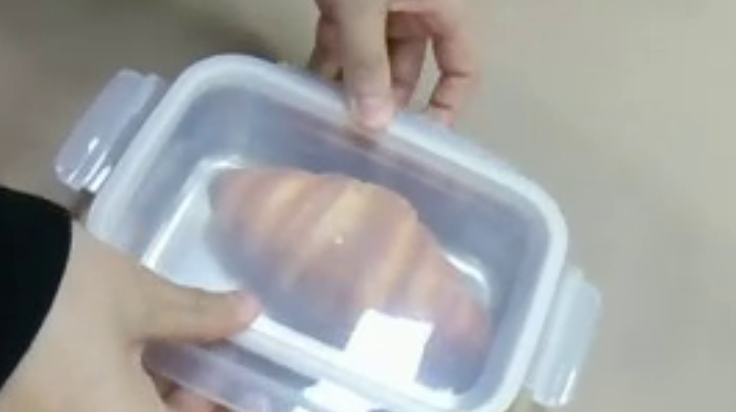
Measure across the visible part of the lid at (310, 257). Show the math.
Actual size ≈ 25.2 cm
Edge pixels: (63, 156), (580, 368)
Size in the image = √((580 - 63)² + (368 - 156)²) = 559 px
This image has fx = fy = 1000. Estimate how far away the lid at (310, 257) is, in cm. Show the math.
Depth = focal length · actual size / size in the image = 1000 · 25.2 / 559 = 45.1 cm
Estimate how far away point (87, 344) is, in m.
0.315
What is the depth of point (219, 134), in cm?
46.1
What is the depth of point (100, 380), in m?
0.319
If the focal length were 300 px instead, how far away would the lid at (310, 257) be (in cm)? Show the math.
Depth = focal length · actual size / size in the image = 300 · 25.2 / 559 = 13.5 cm
